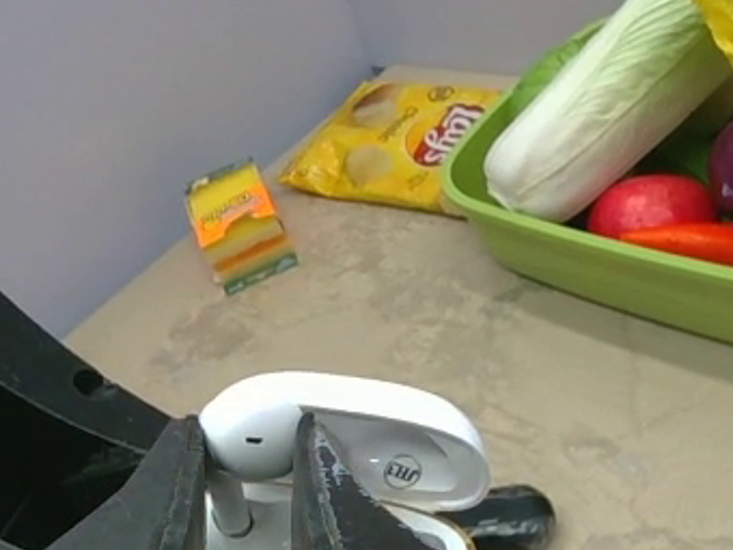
extra depth of the surface at <182, 294> over the surface at <585, 277>: 18.8 cm
extra depth of the surface at <197, 255> over the surface at <699, 95>: 23.5 cm
extra depth of the surface at <354, 210> over the surface at <440, 272>: 10.4 cm
estimated depth of the surface at <80, 20>: 73.6 cm
true distance the surface at <182, 294> to the surface at <354, 210>: 17.2 cm
